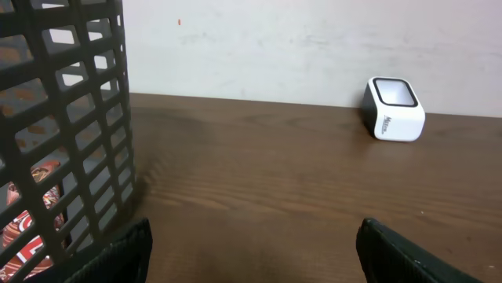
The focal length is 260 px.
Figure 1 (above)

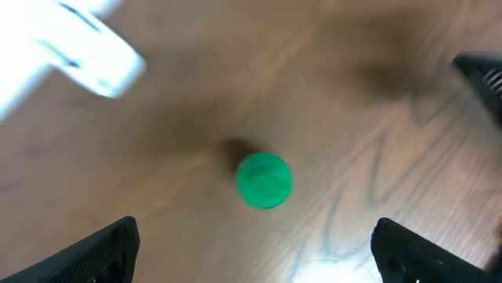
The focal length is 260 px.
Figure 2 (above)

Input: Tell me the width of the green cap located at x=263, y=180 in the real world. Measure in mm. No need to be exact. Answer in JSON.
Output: {"answer_mm": 67}
